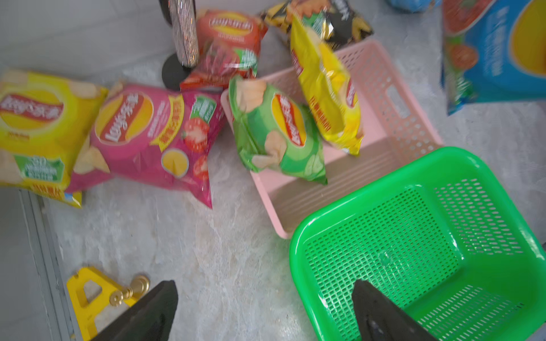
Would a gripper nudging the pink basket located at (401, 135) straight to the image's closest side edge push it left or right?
right
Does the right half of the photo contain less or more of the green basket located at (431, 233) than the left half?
more
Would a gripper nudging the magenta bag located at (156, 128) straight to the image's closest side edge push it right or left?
left
